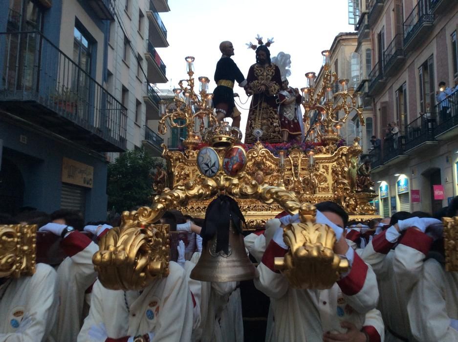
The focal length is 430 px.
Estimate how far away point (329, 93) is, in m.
6.543
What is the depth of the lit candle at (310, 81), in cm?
694.9
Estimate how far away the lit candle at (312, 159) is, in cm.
579.3
